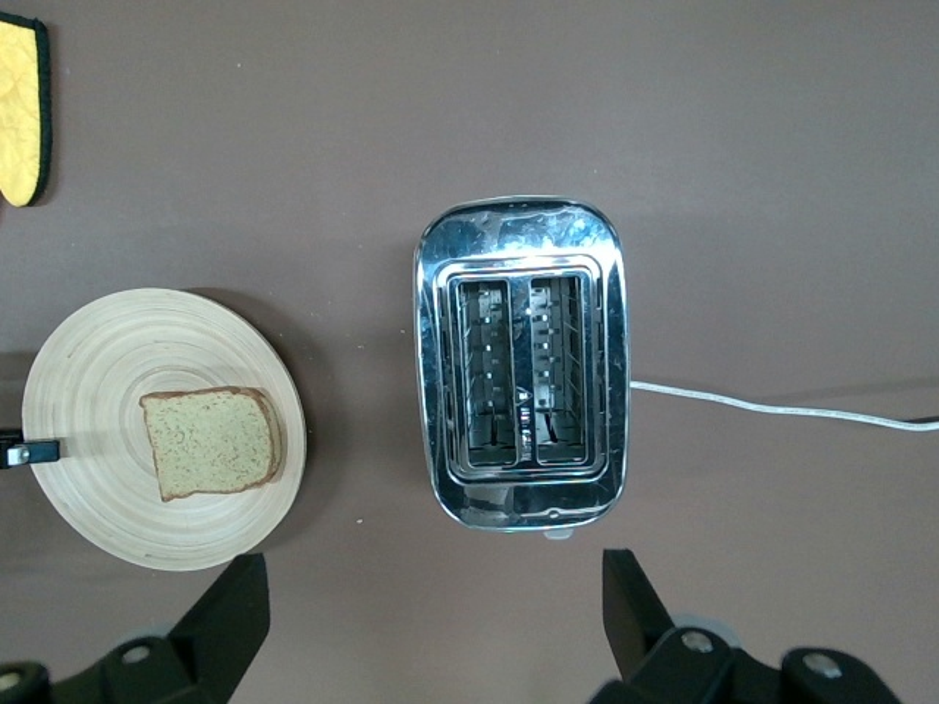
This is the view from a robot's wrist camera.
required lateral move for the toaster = right
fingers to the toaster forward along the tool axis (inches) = 10.2
